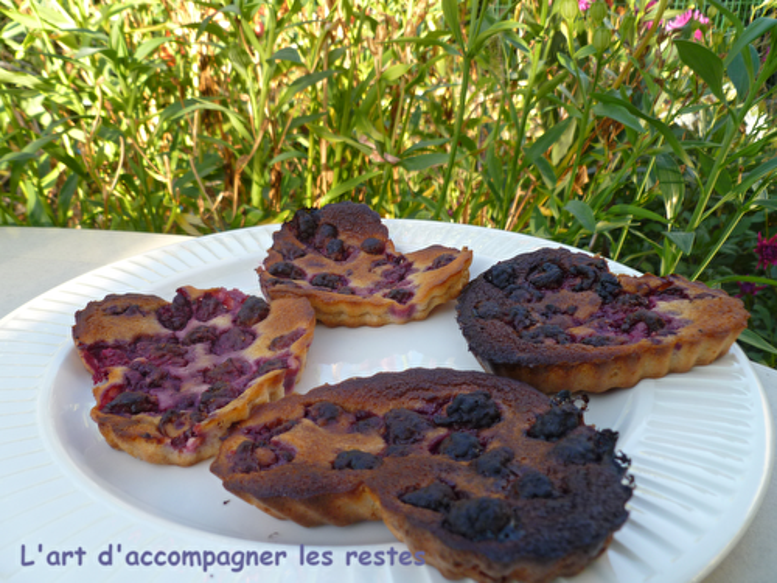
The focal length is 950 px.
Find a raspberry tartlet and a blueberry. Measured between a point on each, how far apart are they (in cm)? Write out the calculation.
Raspberry tartlet: pixel (591, 324), depth ≈ 32.7 cm
Blueberry: pixel (479, 518), depth ≈ 24.0 cm
Offset in the image plane ≈ 6.6 cm
Depth offset = 32.7 - 24.0 = 8.7 cm
Total distance = sqrt(offset in the image plane^2 + depth offset^2) = sqrt(6.6^2 + 8.7^2) = 10.9 cm
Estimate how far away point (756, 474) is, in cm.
26.6
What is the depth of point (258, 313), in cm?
33.5
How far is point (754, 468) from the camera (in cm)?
26.8
